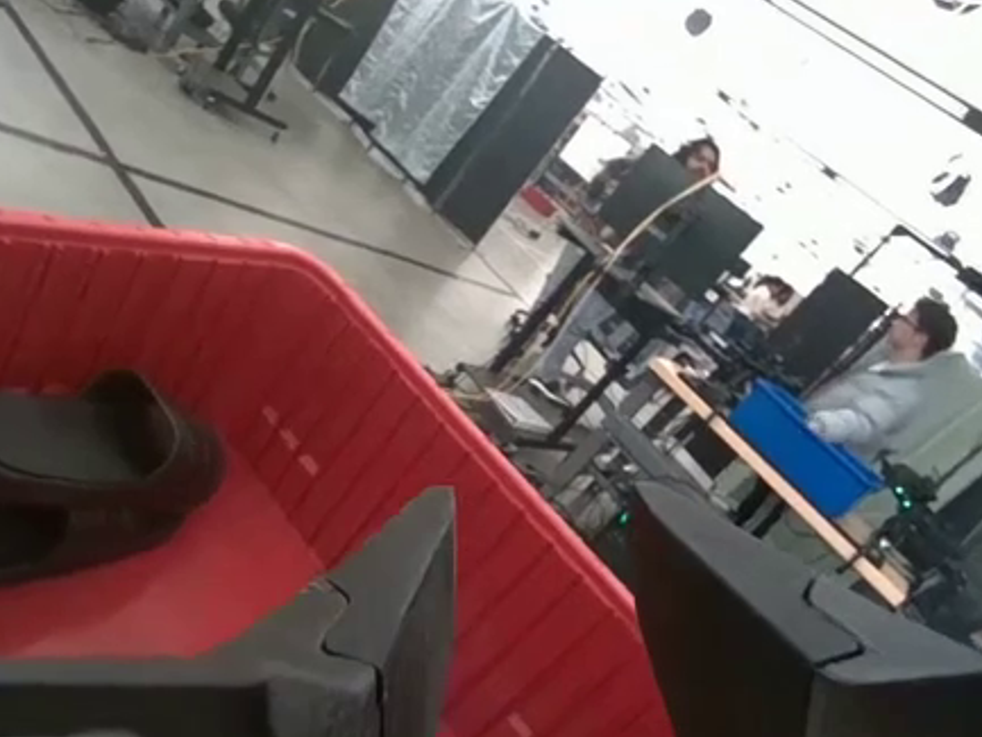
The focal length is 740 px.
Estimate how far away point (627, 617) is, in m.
0.547
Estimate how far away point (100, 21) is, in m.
4.355
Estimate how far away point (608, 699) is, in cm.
55.2
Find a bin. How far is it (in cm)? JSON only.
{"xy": [817, 466], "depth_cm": 262.7}
